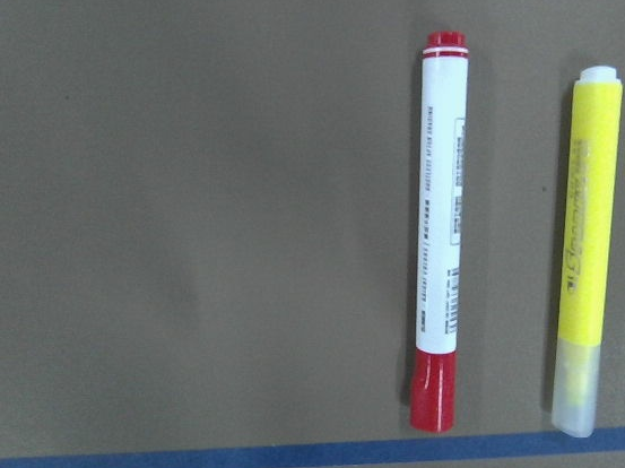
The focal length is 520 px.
**i need the depth for the yellow marker
(Unit: cm)**
17.9

**Along its longest axis, how long is the yellow marker, in cm?**
13.3

